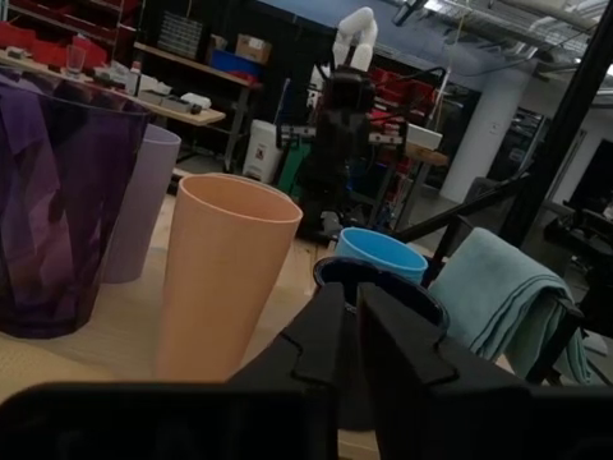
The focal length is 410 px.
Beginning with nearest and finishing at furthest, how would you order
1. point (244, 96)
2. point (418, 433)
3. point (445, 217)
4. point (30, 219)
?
1. point (418, 433)
2. point (30, 219)
3. point (445, 217)
4. point (244, 96)

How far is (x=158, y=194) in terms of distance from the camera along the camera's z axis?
365mm

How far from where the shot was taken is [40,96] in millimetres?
223

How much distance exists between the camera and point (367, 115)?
0.564m

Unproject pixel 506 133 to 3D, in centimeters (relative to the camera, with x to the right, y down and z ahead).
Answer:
(279.8, -134.7, 570.4)

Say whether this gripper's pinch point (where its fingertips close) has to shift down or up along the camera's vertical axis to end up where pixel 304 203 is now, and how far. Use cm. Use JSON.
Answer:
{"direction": "up", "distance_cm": 6.7}

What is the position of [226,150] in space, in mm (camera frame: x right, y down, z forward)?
(-1096, -1097, 5748)

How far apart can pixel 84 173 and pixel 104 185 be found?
0.56 inches

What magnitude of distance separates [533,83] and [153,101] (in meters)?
5.234

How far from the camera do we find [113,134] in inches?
9.83

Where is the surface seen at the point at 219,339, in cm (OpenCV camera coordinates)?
(-5.9, 7.4, 28.2)

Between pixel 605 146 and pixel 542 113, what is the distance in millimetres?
975

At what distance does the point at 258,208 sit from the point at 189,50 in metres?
5.880

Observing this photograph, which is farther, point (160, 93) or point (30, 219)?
point (160, 93)

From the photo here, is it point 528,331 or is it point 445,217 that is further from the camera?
point 445,217

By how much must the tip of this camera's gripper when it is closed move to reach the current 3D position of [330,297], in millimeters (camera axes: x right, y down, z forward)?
(-7, -5, -15)

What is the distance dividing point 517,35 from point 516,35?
0.018 meters

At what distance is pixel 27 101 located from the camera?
0.224m

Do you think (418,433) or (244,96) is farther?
(244,96)

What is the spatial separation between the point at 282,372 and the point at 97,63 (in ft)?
11.031

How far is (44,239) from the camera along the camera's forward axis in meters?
0.259

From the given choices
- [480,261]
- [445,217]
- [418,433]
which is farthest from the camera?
[445,217]

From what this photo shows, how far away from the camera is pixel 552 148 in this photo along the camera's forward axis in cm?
68.7

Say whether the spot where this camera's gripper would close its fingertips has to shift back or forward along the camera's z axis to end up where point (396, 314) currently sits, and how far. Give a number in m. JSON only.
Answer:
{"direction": "back", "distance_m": 0.026}

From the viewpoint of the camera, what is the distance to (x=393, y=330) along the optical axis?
0.076m

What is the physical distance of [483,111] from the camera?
571.8 cm

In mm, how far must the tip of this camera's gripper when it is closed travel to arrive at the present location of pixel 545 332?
217
